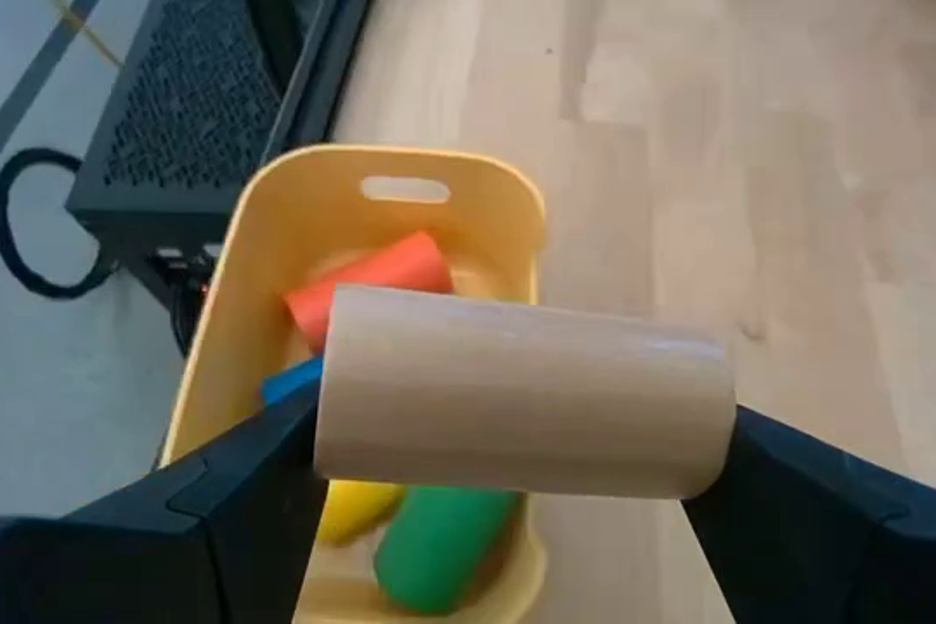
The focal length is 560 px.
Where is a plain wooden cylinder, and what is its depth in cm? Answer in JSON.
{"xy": [520, 399], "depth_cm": 7.9}
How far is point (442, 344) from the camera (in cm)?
7.9
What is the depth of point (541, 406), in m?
0.079
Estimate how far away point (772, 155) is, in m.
0.270
